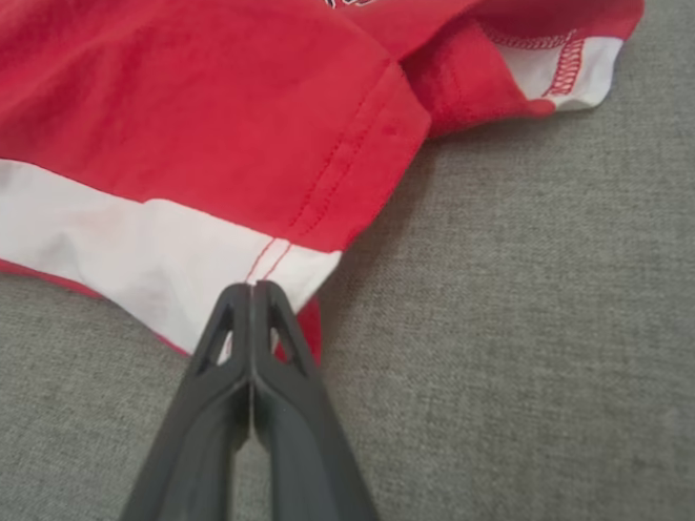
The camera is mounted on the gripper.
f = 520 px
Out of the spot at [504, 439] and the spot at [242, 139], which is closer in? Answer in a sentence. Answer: Between the spot at [504, 439] and the spot at [242, 139], the one more in the foreground is the spot at [504, 439].
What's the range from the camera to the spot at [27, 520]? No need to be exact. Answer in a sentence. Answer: Relative to the camera, the spot at [27, 520] sits at a depth of 118 mm.
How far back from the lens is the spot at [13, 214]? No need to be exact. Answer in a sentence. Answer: The picture puts the spot at [13, 214] at a depth of 159 mm.
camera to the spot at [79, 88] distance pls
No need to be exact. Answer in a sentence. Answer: The depth of the spot at [79, 88] is 159 mm.
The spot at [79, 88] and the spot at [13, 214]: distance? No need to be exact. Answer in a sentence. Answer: The straight-line distance between the spot at [79, 88] and the spot at [13, 214] is 48 mm.
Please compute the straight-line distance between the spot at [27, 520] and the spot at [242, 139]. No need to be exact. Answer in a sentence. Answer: The spot at [242, 139] lies at a distance from the spot at [27, 520] of about 113 mm.
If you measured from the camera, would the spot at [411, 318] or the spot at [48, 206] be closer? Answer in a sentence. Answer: Comparing how far the spot at [411, 318] and the spot at [48, 206] are from the camera, the nearer is the spot at [411, 318].
